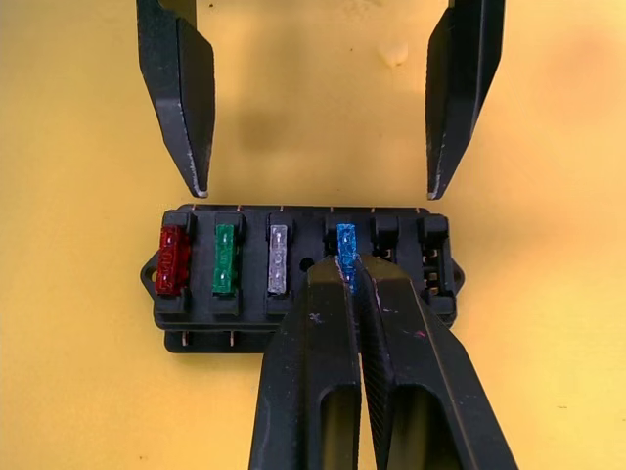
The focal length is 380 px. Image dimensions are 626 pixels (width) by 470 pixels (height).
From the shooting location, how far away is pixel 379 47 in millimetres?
168

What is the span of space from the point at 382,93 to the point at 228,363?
0.121 meters

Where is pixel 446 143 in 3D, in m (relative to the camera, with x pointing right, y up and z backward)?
(0.039, 0.028, -0.115)

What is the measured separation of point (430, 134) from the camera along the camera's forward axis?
0.122 metres

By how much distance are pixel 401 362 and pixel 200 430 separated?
0.090 m

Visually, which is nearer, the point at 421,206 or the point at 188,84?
the point at 188,84

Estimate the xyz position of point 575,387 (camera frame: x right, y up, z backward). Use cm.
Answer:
(8.9, -5.0, -13.2)

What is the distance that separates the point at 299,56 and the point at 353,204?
0.228 feet

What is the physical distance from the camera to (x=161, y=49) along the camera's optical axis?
10.7 centimetres

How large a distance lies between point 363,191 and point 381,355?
94mm

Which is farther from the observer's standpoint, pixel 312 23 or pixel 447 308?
pixel 312 23

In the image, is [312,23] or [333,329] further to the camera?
[312,23]

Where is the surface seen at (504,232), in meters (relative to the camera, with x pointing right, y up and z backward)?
(0.071, 0.002, -0.146)

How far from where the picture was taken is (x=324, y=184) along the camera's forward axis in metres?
0.150

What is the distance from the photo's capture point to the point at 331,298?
73mm

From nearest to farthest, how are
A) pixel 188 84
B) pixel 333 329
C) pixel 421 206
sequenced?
pixel 333 329
pixel 188 84
pixel 421 206

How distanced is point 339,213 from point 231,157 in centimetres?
5.1

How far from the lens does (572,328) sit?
0.452ft

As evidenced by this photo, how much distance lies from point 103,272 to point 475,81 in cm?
13.4

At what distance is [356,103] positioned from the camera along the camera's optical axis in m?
0.160

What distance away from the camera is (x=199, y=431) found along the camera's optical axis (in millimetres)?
124

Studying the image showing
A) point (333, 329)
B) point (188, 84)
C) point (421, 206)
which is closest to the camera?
point (333, 329)

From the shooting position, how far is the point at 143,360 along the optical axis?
0.129 metres
